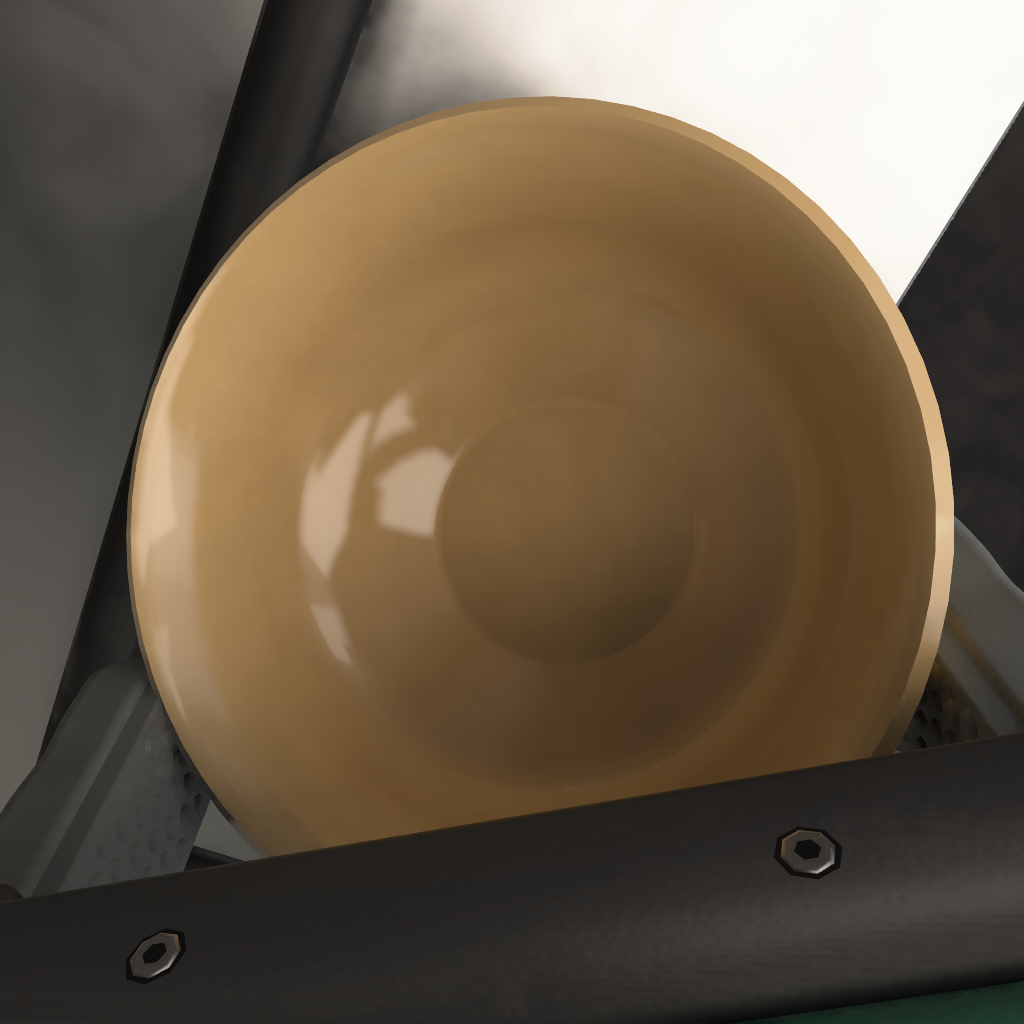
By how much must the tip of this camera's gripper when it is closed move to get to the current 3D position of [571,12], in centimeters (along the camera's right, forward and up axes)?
(1.5, 8.2, 14.0)

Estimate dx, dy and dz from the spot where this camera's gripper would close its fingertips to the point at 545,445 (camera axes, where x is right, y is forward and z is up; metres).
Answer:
(0.005, -0.011, 0.018)

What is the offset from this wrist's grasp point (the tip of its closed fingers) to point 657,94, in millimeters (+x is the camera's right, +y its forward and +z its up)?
(39, 91, 122)

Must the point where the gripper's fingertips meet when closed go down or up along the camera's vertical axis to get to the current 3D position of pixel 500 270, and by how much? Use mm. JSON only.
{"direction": "up", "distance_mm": 45}

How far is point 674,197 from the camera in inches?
4.69

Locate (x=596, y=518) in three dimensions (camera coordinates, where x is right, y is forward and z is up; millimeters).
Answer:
(14, 151, -1)

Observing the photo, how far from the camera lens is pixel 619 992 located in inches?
2.42

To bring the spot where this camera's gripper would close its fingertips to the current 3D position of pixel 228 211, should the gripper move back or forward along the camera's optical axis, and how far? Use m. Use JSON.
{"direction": "forward", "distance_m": 0.053}

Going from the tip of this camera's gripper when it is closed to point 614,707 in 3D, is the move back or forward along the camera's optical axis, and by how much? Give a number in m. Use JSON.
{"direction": "back", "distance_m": 0.020}

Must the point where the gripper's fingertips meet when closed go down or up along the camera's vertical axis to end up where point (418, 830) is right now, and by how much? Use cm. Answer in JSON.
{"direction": "down", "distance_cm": 3.8}

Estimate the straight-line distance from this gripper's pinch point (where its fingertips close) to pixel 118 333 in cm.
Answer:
17.8

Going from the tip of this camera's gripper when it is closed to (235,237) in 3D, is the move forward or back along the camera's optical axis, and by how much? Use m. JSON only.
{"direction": "forward", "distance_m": 0.054}

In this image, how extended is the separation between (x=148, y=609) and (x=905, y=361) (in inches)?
4.05

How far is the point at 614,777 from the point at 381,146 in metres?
0.095

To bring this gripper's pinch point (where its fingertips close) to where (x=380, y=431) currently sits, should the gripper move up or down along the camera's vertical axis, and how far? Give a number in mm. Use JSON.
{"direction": "up", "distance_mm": 21}

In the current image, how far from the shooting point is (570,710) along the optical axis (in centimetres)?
14.7

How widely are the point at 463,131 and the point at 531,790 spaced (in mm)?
94

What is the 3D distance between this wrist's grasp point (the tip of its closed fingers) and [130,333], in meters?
0.176

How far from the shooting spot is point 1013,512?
600mm

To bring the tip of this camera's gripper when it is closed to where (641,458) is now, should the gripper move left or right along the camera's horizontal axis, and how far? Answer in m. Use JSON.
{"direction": "right", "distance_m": 0.020}
